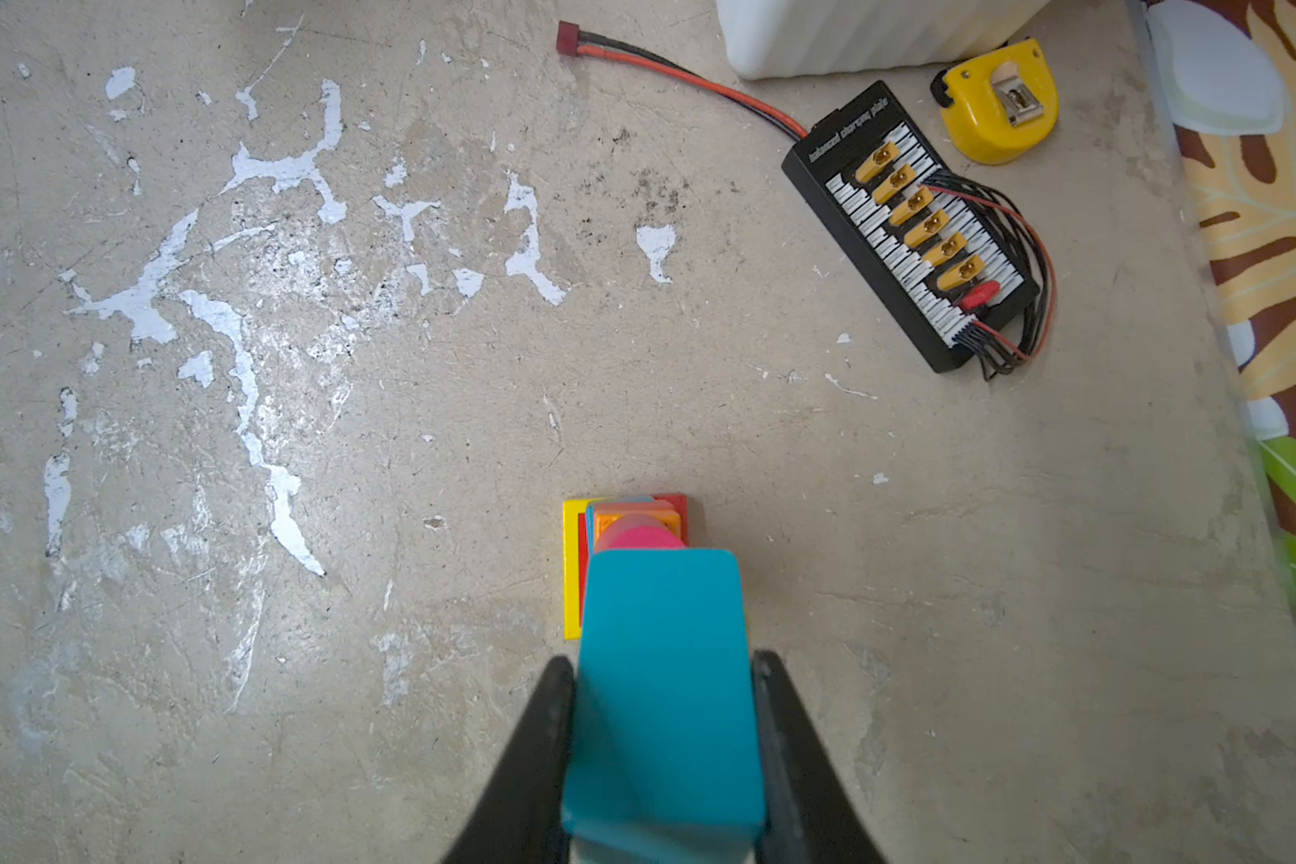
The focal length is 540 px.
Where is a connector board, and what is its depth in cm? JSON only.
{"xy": [867, 164], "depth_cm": 28.0}
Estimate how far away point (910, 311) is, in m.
0.281
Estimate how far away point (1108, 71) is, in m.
0.331
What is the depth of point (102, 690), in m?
0.231
